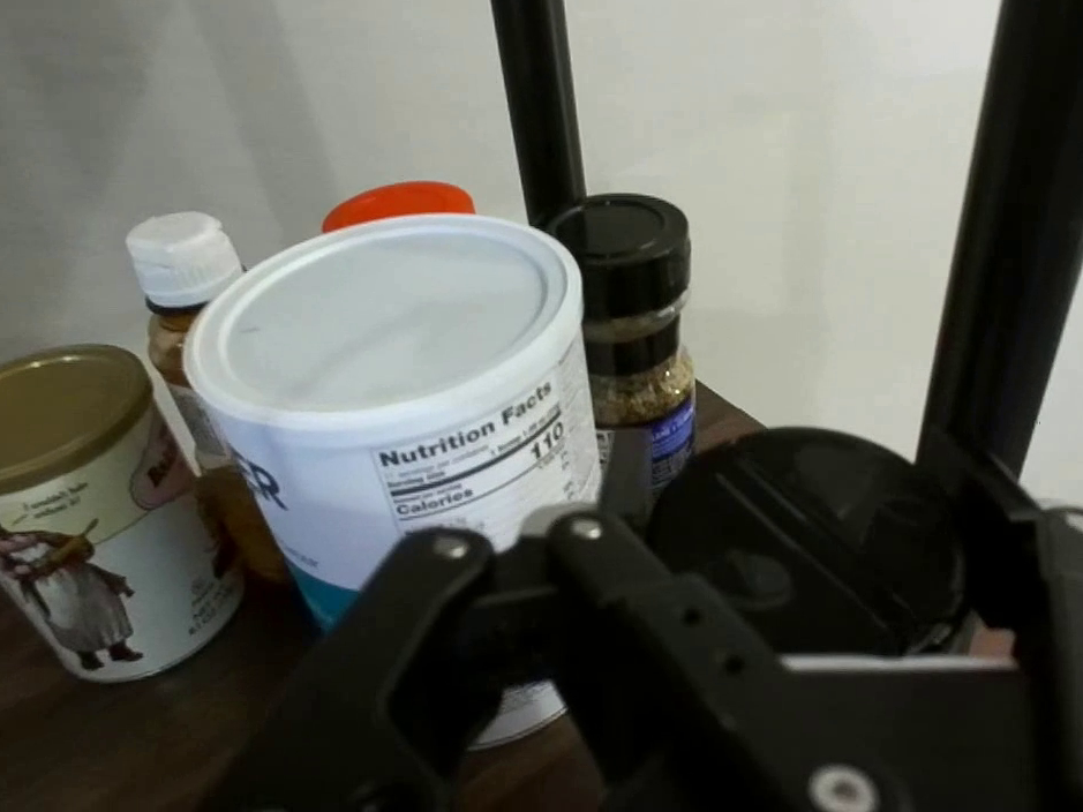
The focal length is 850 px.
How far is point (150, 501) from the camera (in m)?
0.278
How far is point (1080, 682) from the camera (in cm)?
8.3
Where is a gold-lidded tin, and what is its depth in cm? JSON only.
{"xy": [42, 452], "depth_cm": 24.9}
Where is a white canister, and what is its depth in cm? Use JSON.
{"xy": [385, 369], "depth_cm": 20.6}
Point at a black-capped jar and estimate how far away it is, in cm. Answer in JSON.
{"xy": [626, 231], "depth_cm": 27.1}
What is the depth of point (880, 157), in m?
0.756
